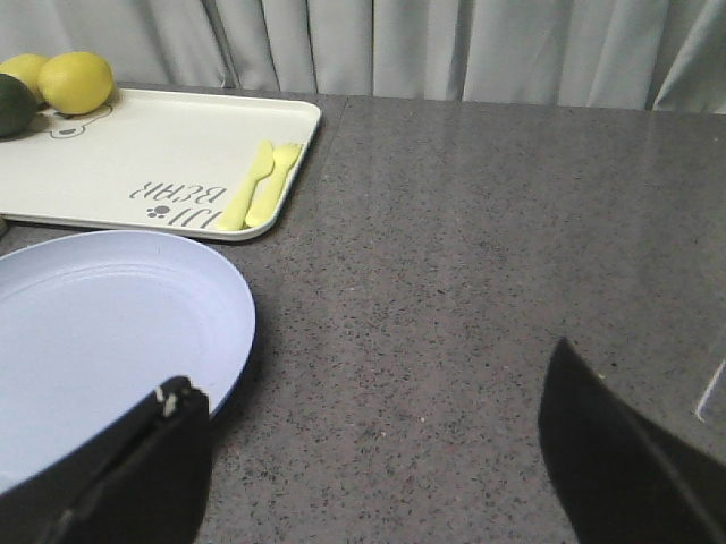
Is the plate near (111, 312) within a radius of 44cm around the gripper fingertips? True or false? True
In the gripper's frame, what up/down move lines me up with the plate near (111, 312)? Down 10.5cm
